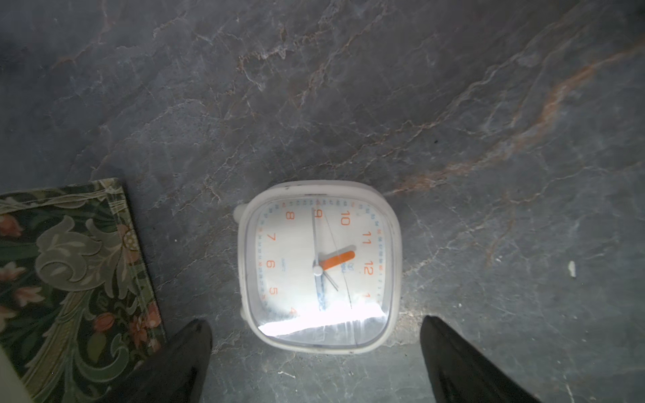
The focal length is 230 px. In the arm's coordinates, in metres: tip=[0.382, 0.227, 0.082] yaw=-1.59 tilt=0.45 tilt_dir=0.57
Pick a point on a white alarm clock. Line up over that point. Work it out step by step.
White alarm clock: at (319, 237)
Spot straight below the gripper: (334, 285)
Error right in the image ~ -0.010 m
Error up in the image ~ 0.027 m
Image right, in the arm's axes = (cos(yaw), sin(yaw)) = (cos(-1.59), sin(-1.59)) = (-0.019, -1.000)
Image up, in the arm's axes = (-sin(yaw), cos(yaw)) = (1.000, -0.019)
Move = error right * image right + error up * image up = -0.010 * (-0.019, -1.000) + 0.027 * (1.000, -0.019) = (0.027, 0.009) m
Goal = tip + move = (0.382, 0.227) + (0.027, 0.009) = (0.409, 0.236) m
Distance to move = sqrt(0.027**2 + 0.009**2) = 0.028 m
Lined up before the move (within 0.02 m)? 0.028 >= 0.02, so no
